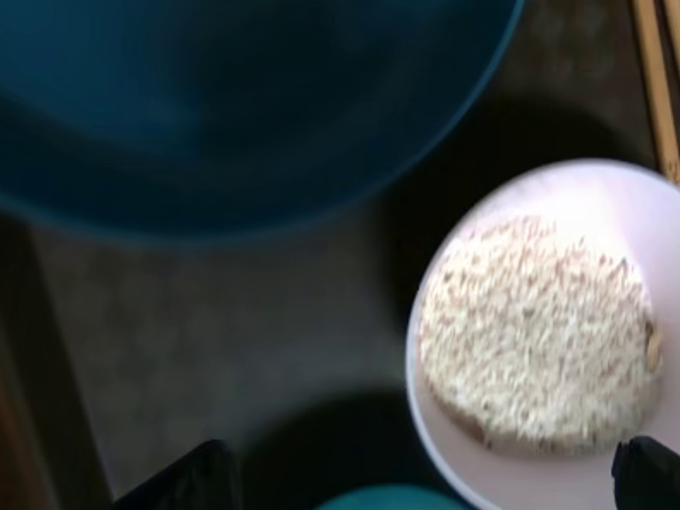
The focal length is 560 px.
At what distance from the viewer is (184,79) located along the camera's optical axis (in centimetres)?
20.6

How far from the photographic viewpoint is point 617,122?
214mm

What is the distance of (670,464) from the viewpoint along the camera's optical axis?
7.2 cm

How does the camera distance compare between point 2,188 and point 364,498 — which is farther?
point 364,498

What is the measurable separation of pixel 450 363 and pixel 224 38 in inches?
5.53

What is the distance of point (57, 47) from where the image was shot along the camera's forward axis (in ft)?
0.662

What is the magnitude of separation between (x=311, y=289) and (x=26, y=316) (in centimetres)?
9.8

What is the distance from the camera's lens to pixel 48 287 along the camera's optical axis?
0.209 metres

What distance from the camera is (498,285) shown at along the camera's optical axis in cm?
19.9

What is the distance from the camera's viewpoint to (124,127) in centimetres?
20.1

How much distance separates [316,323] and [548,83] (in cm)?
13.1

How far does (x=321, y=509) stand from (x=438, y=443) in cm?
6.3

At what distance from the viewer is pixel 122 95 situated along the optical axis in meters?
0.204

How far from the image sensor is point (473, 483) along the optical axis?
17.2 centimetres

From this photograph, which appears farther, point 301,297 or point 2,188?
point 301,297

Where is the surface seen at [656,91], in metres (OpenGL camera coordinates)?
(0.127, 0.066, -0.209)

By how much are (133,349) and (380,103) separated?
0.124 meters

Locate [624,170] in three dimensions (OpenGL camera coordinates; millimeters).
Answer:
(88, 26, -163)

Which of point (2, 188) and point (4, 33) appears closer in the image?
point (2, 188)

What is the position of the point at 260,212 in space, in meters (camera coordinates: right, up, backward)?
(-0.022, 0.012, -0.168)
